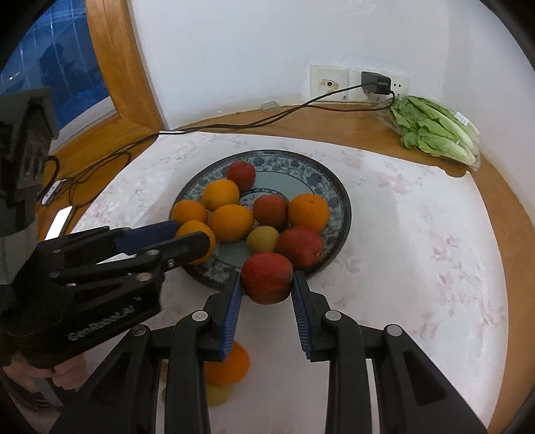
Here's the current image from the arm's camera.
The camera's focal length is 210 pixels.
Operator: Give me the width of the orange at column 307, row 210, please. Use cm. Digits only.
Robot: 3.4
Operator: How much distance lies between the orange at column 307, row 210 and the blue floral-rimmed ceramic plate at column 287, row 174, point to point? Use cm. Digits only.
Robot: 8.4
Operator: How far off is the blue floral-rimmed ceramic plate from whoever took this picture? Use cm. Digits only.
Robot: 22.9
